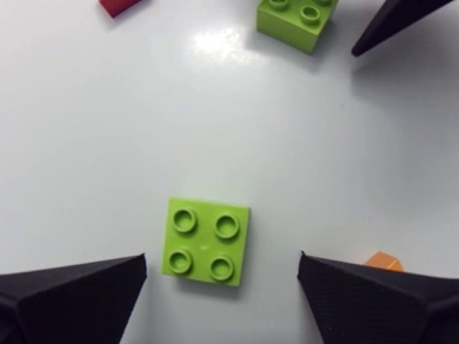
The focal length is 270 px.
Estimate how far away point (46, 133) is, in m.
0.132
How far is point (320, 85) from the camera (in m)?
0.116
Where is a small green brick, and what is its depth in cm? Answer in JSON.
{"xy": [205, 224], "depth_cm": 10.0}
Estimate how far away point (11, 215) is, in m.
0.134
